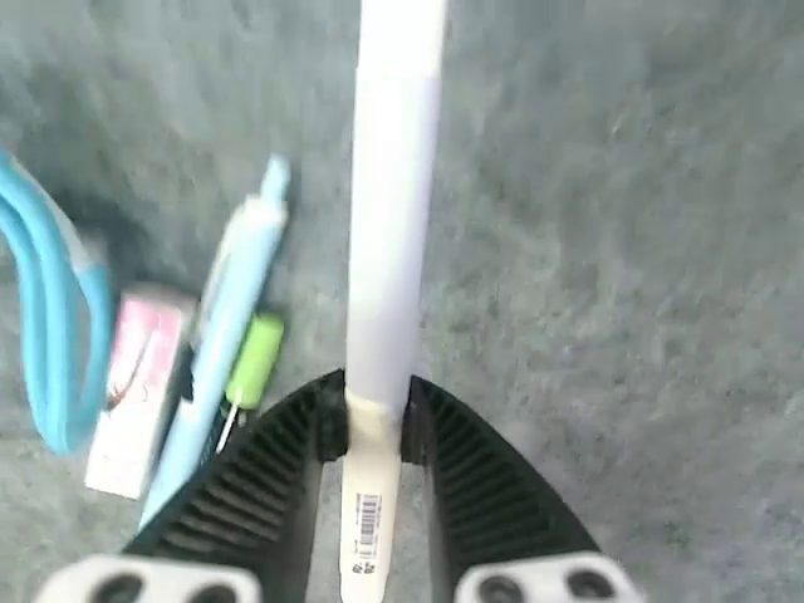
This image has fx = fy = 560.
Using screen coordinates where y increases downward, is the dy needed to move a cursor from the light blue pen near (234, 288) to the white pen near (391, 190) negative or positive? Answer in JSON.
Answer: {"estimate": "negative"}
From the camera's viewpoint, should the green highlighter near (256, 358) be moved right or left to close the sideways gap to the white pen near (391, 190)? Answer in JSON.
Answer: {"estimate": "right"}
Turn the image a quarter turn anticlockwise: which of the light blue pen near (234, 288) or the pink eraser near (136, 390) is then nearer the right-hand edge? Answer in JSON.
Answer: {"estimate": "the pink eraser"}
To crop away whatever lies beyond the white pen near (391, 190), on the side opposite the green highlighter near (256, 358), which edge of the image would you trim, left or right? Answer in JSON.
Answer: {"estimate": "right"}
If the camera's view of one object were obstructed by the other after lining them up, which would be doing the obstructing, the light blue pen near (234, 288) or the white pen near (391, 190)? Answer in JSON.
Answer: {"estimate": "the white pen"}
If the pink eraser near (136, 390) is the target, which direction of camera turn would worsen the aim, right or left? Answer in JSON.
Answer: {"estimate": "right"}
